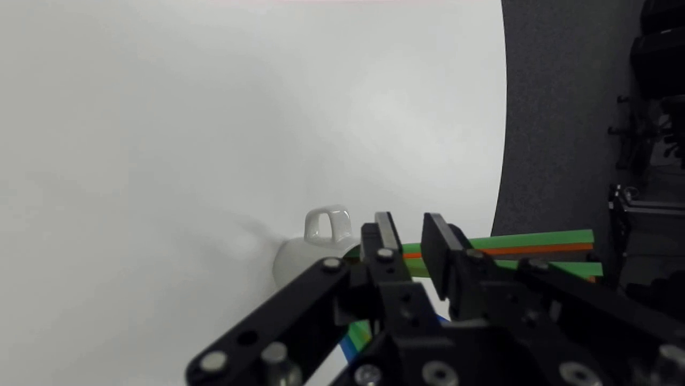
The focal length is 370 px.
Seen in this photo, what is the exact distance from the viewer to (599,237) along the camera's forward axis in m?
2.880

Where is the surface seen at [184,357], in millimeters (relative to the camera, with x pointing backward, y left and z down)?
(-321, 133, 145)

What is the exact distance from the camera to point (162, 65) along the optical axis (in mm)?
299

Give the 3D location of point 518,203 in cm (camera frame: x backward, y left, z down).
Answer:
(-210.4, -104.1, 6.6)

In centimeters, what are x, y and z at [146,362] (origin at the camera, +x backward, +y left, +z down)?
(-30.2, 15.7, 14.0)

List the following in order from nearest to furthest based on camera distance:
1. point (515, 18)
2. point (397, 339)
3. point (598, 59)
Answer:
point (397, 339) < point (515, 18) < point (598, 59)

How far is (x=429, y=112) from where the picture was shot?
1.643ft

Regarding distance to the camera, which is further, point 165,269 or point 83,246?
point 165,269

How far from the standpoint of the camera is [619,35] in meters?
2.948

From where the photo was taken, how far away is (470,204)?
0.567 m

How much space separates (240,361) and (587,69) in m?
3.230

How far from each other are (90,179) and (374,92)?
11.98 inches

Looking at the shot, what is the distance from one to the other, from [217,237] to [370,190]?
0.621ft

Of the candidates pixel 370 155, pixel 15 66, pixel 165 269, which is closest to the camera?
pixel 15 66

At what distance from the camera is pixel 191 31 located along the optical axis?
12.27 inches

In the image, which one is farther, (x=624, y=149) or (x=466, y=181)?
(x=624, y=149)

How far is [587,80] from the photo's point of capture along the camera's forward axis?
259.7cm

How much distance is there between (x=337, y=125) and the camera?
40.9 cm

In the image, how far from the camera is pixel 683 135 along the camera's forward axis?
9.188 feet

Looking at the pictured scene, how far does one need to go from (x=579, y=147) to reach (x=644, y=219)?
4.383ft

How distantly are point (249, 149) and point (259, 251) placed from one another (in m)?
0.099

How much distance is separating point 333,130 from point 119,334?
0.273m

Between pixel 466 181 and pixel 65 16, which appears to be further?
pixel 466 181
